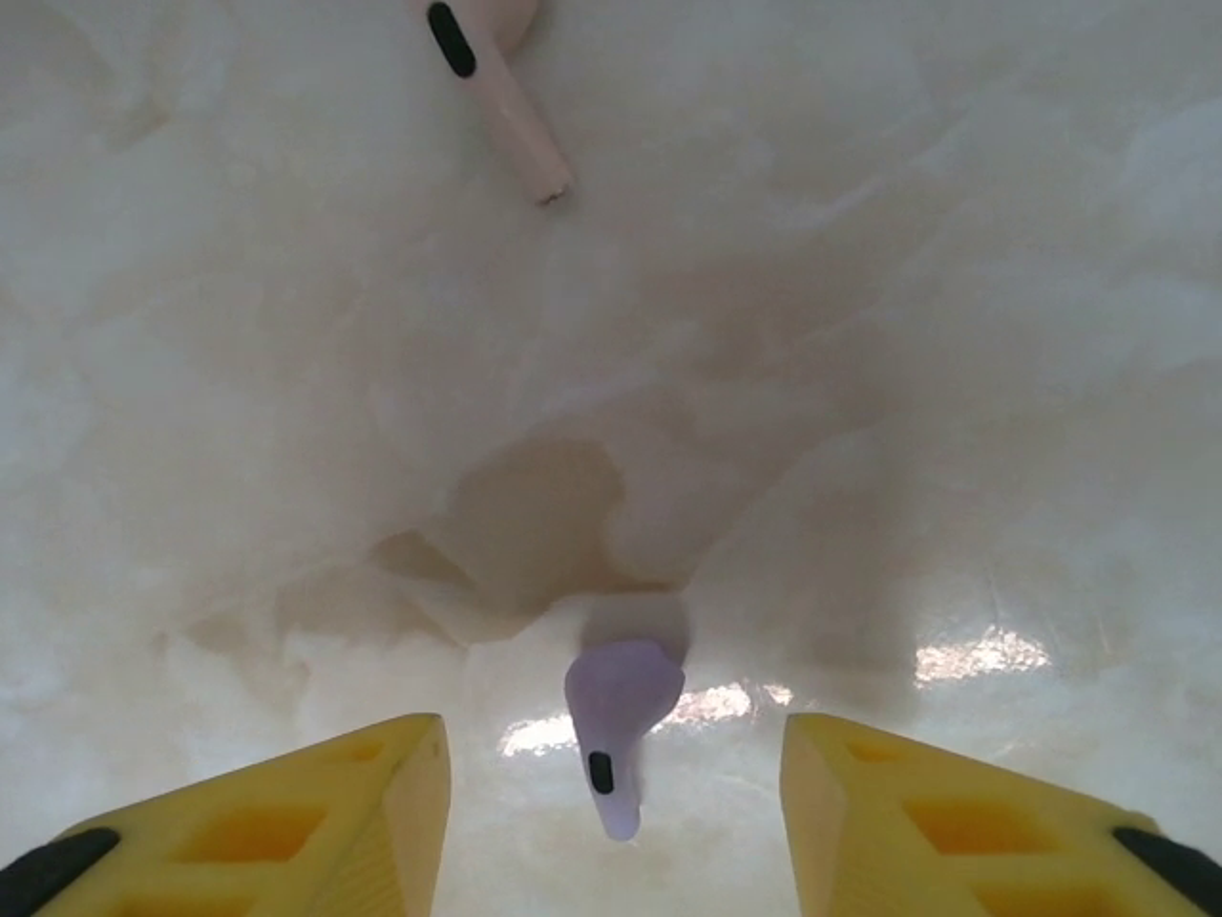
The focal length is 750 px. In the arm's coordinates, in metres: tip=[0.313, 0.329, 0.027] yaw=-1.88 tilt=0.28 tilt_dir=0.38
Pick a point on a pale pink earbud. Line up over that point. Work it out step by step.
Pale pink earbud: at (499, 77)
Going straight down, the gripper lands at: (624, 722)
Gap right in the image ≈ -0.015 m
Gap up in the image ≈ 0.079 m
Image right, in the arm's axes = (cos(yaw), sin(yaw)) = (cos(-1.88), sin(-1.88)) = (-0.304, -0.953)
Image up, in the arm's axes = (-sin(yaw), cos(yaw)) = (0.953, -0.304)
Move = gap right × image right + gap up × image up = -0.015 × (-0.304, -0.953) + 0.079 × (0.953, -0.304) = (0.080, -0.010) m
Target = tip + move = (0.313, 0.329) + (0.080, -0.010) = (0.393, 0.319) m
Distance to move = √(0.080² + (-0.010)²) = 0.081 m
Already lined up (within 0.02 m)? 0.081 ≥ 0.02, so no
